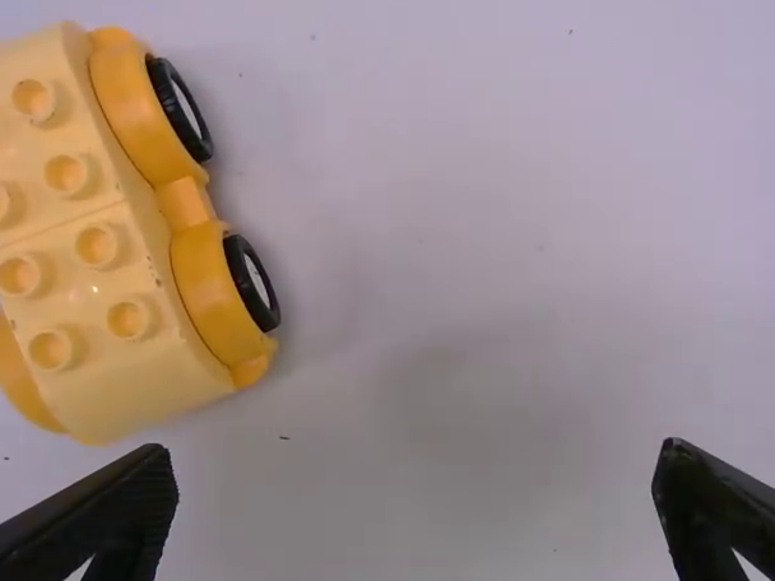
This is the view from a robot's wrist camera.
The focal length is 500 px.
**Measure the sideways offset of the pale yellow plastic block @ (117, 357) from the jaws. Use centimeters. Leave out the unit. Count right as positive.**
-6.1

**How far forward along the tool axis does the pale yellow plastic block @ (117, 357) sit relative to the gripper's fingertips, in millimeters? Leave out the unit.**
16

